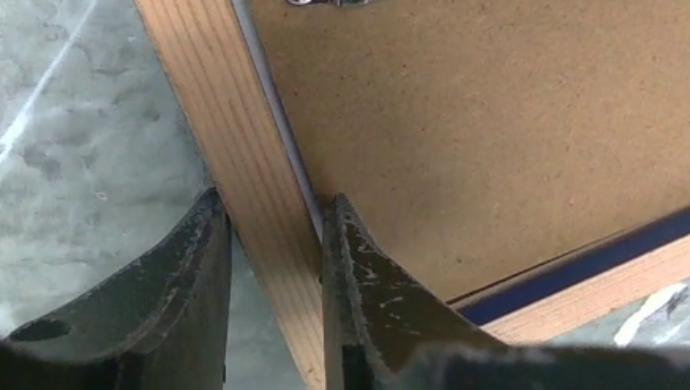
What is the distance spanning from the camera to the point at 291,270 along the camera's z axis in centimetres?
9.9

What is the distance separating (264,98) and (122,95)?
30mm

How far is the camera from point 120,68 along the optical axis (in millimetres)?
131

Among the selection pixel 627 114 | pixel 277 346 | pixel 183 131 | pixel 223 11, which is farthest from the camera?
pixel 627 114

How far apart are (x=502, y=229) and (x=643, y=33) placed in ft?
0.184

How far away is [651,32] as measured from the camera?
0.155 metres

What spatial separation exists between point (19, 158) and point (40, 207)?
0.040ft

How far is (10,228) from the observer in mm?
142

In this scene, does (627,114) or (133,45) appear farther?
(627,114)

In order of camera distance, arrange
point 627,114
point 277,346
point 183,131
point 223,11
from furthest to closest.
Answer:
point 627,114
point 183,131
point 223,11
point 277,346

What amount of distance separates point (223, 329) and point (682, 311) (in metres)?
0.189

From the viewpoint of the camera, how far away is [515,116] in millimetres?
155

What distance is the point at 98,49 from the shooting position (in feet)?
0.420

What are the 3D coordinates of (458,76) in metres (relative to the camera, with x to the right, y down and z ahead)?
(0.024, -0.026, 0.146)

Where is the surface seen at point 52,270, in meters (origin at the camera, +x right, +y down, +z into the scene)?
(-0.065, 0.017, 0.150)

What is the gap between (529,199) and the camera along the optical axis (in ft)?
0.556

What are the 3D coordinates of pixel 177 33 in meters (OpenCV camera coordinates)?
(-0.030, -0.029, 0.118)

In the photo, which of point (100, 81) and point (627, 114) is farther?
point (627, 114)

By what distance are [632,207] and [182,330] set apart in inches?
5.49

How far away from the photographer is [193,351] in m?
0.068

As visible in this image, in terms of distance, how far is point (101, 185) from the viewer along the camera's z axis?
0.469 ft

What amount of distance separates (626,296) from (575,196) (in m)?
0.036
